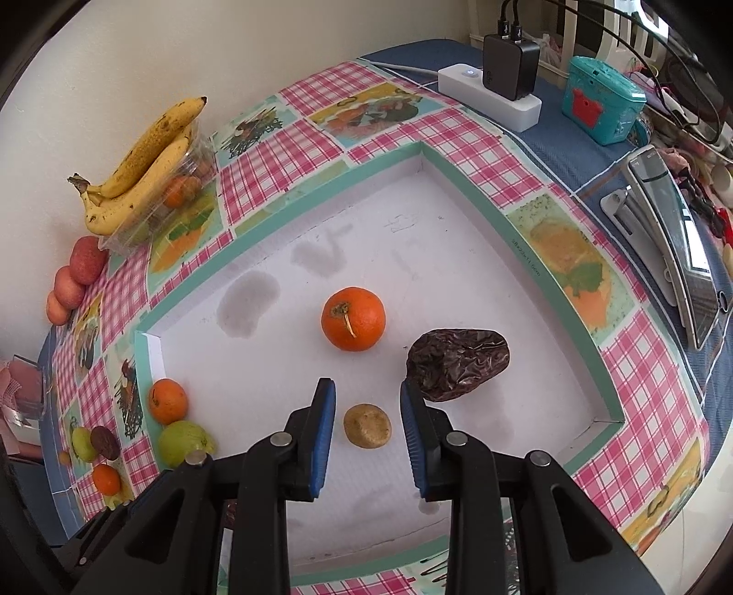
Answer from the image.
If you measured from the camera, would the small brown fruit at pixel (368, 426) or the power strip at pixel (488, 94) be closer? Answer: The small brown fruit
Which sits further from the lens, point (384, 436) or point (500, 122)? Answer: Point (500, 122)
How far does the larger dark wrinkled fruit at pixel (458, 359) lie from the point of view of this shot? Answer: 124 millimetres
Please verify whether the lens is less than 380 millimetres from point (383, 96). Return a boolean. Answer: True
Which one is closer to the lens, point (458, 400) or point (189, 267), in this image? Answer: Point (458, 400)
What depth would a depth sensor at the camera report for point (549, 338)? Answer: 144 millimetres
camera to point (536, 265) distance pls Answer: 136 millimetres
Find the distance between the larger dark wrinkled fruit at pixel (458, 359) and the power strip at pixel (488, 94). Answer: 256 millimetres
